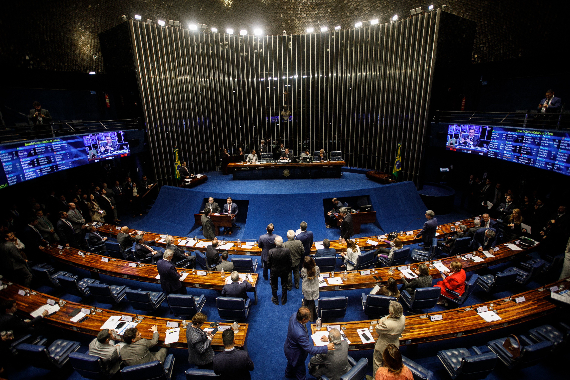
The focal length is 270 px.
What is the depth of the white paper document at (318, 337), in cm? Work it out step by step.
Endpoints: (310, 335), (328, 335)
Physical size ≈ 26.7 cm
Size in the image = 328 - 310 = 18 px
Distance from the camera = focal length * physical size / size in the image = 270 * 26.7 / 18 = 400.5 cm
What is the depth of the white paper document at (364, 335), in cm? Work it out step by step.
Endpoints: (356, 330), (374, 342)
Physical size ≈ 33.8 cm
Size in the image = sqrt((374 - 356)^2 + (342 - 330)^2) = 22 px
Distance from the camera = focal length * physical size / size in the image = 270 * 33.8 / 22 = 414.8 cm
